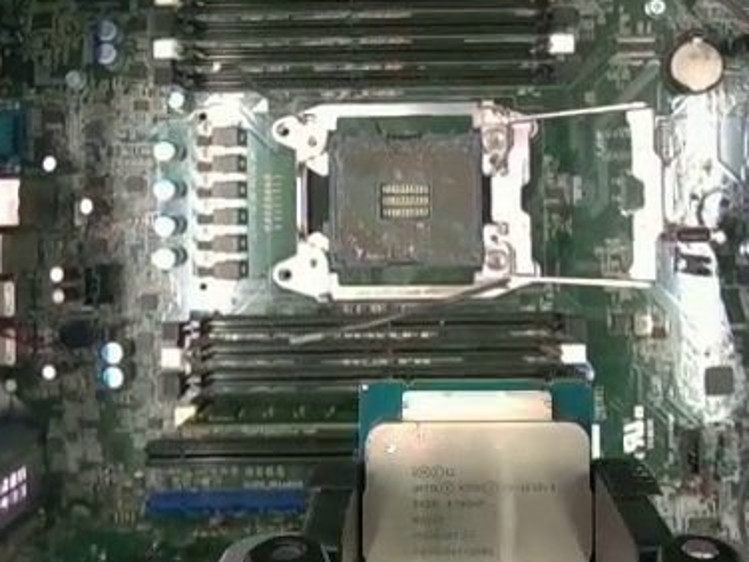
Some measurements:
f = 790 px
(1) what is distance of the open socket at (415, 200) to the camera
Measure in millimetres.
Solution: 306 millimetres
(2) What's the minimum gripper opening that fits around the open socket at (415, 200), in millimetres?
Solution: 86 millimetres
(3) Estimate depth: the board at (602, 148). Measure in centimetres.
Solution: 31.0 centimetres
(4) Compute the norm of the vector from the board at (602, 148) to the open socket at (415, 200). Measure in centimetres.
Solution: 7.6 centimetres
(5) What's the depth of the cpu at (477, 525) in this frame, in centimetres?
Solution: 14.4 centimetres
